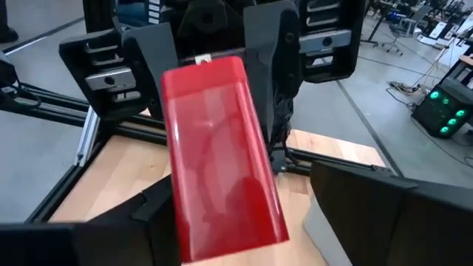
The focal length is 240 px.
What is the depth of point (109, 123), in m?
0.54
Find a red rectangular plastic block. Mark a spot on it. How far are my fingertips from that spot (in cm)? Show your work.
Where the fingertips would meet: pixel (258, 173), depth ≈ 10.9 cm
Red rectangular plastic block: pixel (227, 206), depth ≈ 6.9 cm
Forward = object depth − fingertip depth = 6.9 − 10.9 = -4.0 cm
Right of the fingertips ≈ -1.3 cm
Down from the fingertips ≈ 0.3 cm
Total distance = √(forward² + right² + down²) = √((-4.0)² + (-1.3)² + 0.3²) = 4.2 cm
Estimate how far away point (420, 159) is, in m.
2.45
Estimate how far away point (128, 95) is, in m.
0.17
